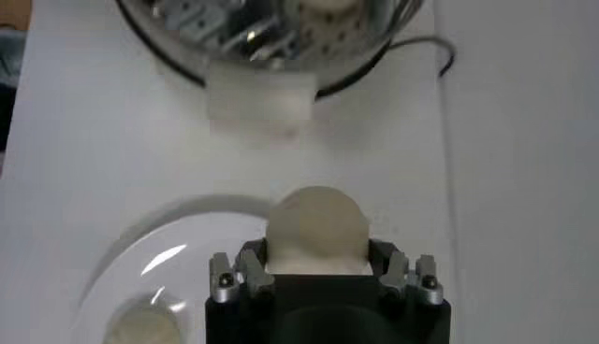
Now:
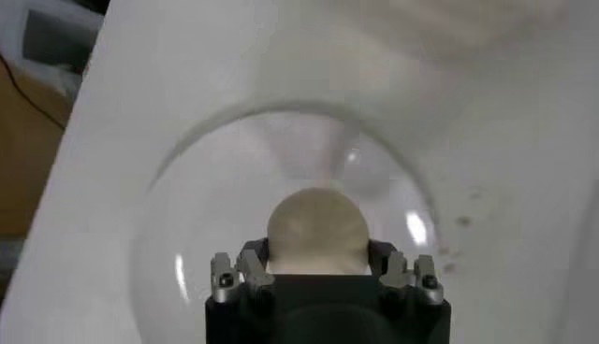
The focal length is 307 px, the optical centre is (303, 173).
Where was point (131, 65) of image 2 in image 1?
[33, 222]
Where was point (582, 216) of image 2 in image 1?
[441, 219]
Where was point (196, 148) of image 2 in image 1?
[107, 274]
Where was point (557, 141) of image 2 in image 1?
[402, 169]
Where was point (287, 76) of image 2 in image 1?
[175, 188]
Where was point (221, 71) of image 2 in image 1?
[117, 201]
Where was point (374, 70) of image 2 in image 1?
[245, 161]
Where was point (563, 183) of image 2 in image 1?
[419, 199]
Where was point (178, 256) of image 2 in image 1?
out of view
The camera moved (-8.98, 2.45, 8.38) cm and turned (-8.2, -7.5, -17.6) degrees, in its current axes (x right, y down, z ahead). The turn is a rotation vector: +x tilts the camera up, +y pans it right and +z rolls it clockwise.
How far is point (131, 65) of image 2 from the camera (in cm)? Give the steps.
In image 1: (33, 222)
Lens distortion: small
Corrected for the turn = (33, 222) rotated by (8.2, 7.5, 17.6) degrees = (100, 105)
Shift in y = 105 - 65 = 40 px
Pixels from centre = 105 - 173 = -68 px
Depth = (focal length · move down - pixels from centre · move ahead) / shift = (307 · 2.45 - (-68) · 8.38) / 40 = (752.15 - (-569.84)) / 40 = 1321.99 / 40 = 33.0 cm
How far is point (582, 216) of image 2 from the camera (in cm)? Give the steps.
In image 1: (441, 219)
Lens distortion: small
Corrected for the turn = (441, 219) rotated by (8.2, 7.5, 17.6) degrees = (473, 224)
Shift in x = 473 - 582 = -109 px
Pixels from centre = 473 - 303 = 170 px
Depth = (focal length · move right - pixels from centre · move ahead) / shift = (307 · (-8.98) - 170 · 8.38) / (-109) = (-2756.86 - 1424.6) / (-109) = -4181.46 / (-109) = 38.4 cm
